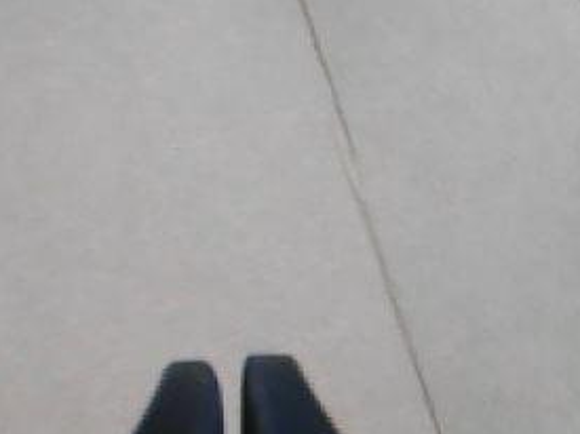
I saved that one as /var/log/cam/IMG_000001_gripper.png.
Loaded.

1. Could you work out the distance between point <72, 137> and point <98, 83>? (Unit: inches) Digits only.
0.7
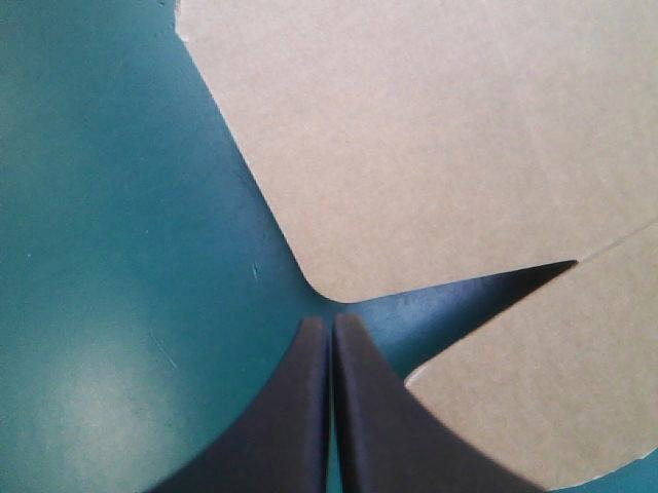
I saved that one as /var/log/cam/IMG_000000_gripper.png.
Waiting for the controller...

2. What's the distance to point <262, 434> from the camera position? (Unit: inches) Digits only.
2.8
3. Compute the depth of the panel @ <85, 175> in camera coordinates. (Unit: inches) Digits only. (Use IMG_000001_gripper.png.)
12.0
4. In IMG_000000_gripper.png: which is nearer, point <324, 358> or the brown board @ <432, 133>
point <324, 358>
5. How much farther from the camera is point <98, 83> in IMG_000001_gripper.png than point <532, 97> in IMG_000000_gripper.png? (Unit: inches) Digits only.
3.1
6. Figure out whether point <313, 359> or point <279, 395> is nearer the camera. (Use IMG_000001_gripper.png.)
point <279, 395>
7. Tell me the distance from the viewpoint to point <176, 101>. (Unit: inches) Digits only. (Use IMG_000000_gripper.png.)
9.4
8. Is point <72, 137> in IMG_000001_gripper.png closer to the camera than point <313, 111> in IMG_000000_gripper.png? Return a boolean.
false
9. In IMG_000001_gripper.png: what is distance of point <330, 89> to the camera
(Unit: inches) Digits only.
13.4
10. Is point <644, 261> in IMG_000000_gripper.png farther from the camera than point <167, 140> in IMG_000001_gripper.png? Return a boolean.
false
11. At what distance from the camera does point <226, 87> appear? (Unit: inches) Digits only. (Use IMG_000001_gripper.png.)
12.8
